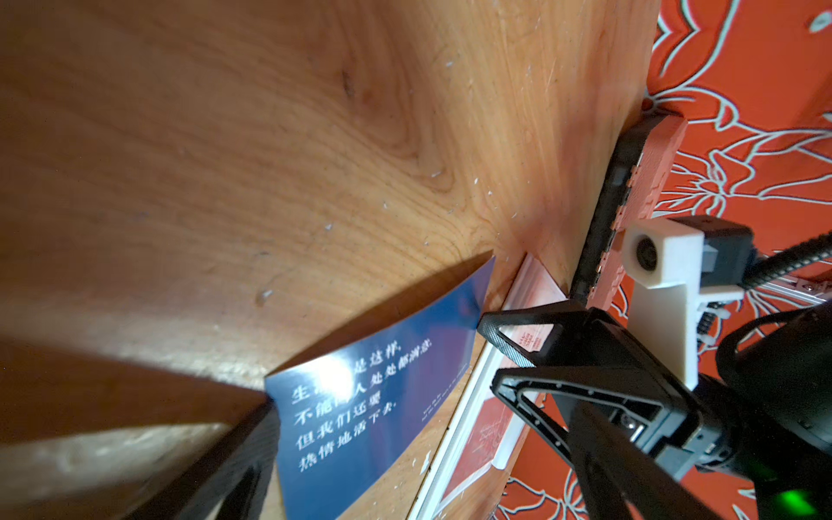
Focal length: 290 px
### So how far away from us is the navy blue card in this picture? No need to be exact. Tell me briefly.
126 millimeters, roughly.

### Tell me whether the navy blue card is left or right of the end effector. Tell me briefly.
Left, no doubt.

